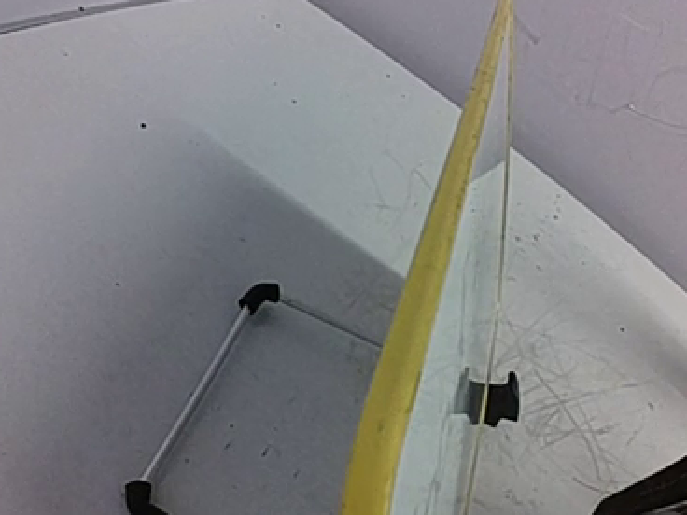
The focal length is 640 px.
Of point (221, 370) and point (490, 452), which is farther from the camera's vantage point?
point (490, 452)

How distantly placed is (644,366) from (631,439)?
3.68 inches

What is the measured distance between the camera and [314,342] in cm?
36.1

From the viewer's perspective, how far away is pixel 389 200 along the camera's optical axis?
0.495 m

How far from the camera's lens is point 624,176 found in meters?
0.641

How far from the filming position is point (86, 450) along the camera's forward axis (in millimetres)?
260

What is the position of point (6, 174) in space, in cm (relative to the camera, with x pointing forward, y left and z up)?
(34.9, 20.5, 5.0)

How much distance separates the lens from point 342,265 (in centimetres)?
41.9

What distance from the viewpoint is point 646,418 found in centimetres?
43.6

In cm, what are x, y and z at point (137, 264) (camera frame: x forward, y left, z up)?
(34.7, 11.6, -0.4)

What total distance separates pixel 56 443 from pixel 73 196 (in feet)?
0.530

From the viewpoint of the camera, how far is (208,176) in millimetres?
426

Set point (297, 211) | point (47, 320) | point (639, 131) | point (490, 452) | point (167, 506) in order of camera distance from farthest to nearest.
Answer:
point (639, 131), point (297, 211), point (490, 452), point (47, 320), point (167, 506)

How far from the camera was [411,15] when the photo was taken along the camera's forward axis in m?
0.706

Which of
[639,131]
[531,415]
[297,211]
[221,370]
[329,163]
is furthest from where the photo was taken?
[639,131]

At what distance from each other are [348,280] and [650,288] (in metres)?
0.348

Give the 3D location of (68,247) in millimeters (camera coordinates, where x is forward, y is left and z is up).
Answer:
(333, 154, 6)

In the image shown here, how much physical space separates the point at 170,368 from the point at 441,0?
54.6cm

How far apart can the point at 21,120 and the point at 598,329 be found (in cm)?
46.4

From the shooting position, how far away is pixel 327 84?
0.590 meters

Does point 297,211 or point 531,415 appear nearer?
point 531,415

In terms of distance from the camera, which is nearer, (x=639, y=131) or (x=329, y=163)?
(x=329, y=163)

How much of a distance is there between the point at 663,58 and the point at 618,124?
0.285 ft
